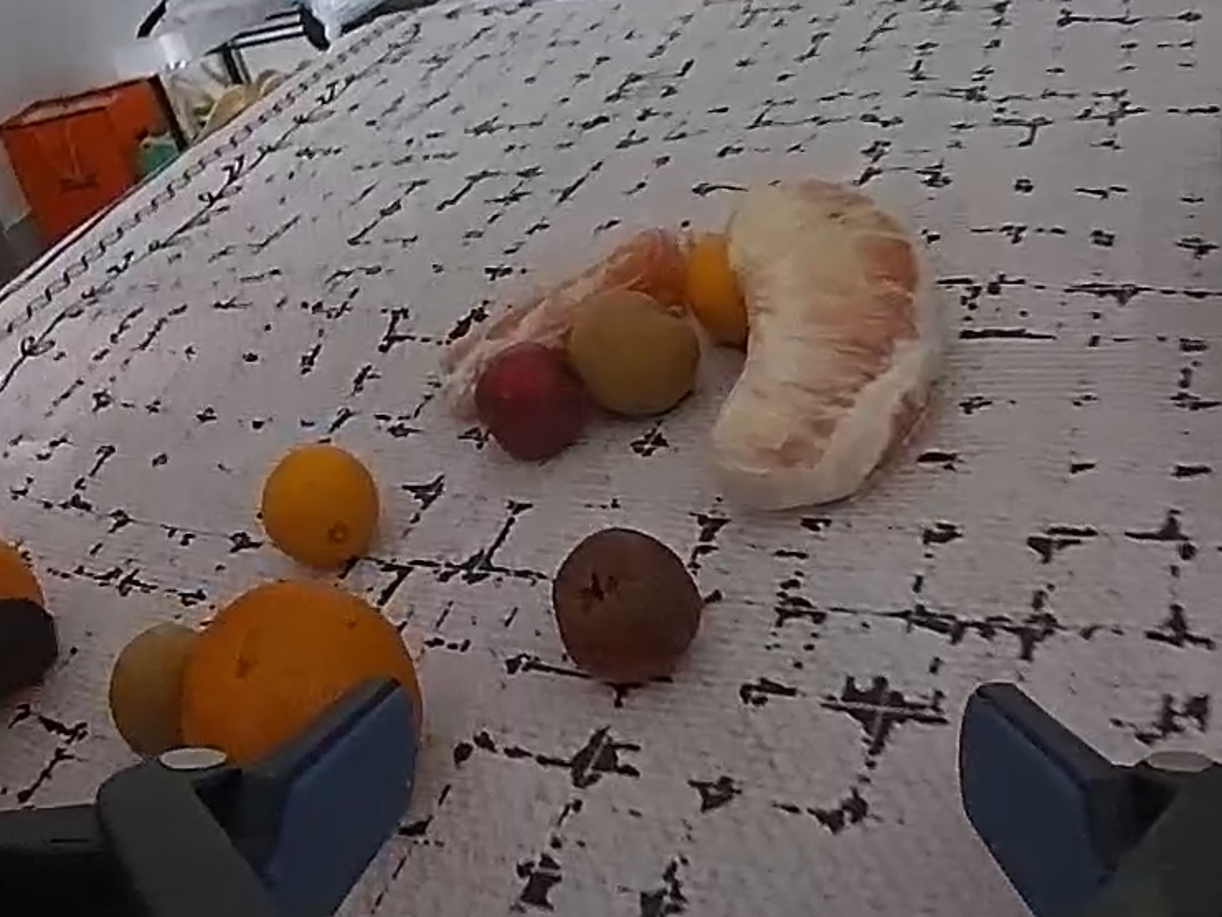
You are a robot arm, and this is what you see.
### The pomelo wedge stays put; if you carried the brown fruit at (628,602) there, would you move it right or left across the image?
Right

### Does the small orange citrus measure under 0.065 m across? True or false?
True

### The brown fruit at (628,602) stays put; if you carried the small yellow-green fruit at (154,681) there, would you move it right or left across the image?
Right

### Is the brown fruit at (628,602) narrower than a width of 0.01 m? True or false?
False

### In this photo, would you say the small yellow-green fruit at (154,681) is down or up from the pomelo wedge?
Down

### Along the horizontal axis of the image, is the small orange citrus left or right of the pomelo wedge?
Left

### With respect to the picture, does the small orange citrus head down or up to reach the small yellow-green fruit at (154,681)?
Down

